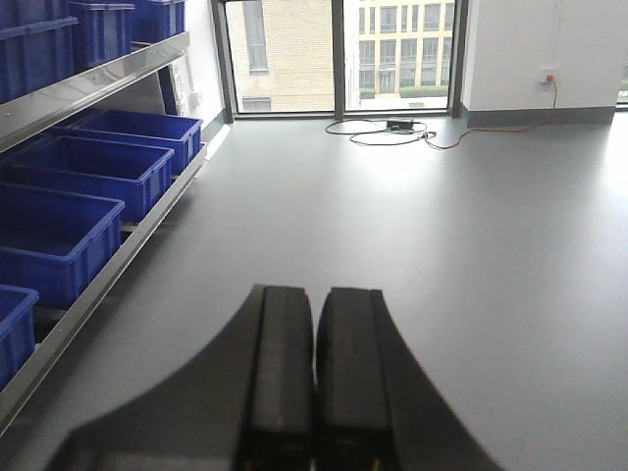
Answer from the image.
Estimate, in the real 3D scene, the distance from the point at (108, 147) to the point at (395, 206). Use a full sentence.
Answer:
The distance from the point at (108, 147) to the point at (395, 206) is 4.0 feet.
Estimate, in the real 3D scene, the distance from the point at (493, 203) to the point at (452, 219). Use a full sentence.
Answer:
The distance from the point at (493, 203) to the point at (452, 219) is 0.8 feet.
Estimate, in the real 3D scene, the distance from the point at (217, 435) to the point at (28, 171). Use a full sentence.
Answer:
The distance from the point at (217, 435) to the point at (28, 171) is 5.9 feet.
